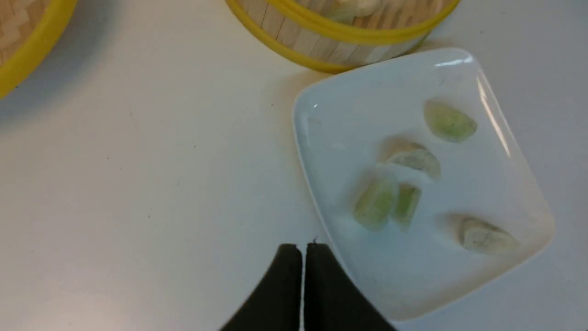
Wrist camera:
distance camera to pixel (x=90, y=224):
33 cm
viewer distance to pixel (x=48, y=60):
35 cm
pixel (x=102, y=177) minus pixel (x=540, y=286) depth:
-9 cm
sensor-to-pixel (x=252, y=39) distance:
41 cm
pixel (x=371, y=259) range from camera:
38 cm
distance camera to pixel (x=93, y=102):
35 cm
